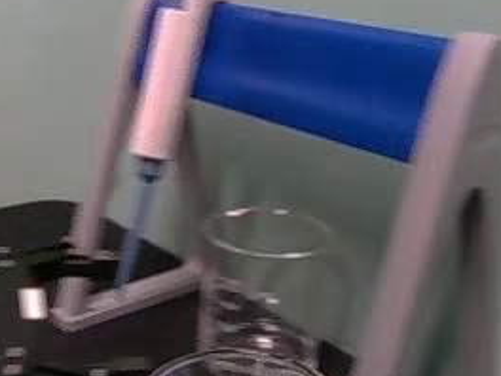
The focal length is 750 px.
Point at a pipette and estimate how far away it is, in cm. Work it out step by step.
Position in the image: (177, 35)
Edges: (133, 120), (182, 130)
Apparent size = √((182 − 133)² + (130 − 120)²) = 50 px
Physical size ≈ 3.4 cm
Distance from the camera = focal length × physical size / apparent size = 750 × 3.4 / 50 = 51.0 cm
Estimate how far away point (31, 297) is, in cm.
39.0
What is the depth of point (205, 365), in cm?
16.4
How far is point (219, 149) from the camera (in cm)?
68.4
